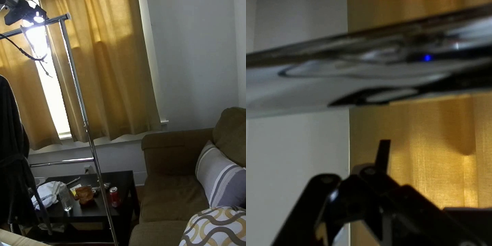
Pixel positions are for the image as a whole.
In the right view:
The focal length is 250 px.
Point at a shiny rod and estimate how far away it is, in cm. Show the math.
Location: (387, 65)
Endpoints: (396, 25), (404, 99)
Span in the image = sqrt((404 - 396)**2 + (99 - 25)**2) = 74 px
True span ~ 2.3 cm
Depth = focal length * true span / span in the image = 250 * 2.3 / 74 = 7.8 cm
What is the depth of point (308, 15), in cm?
137.2
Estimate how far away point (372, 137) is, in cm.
97.4
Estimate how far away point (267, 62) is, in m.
0.091
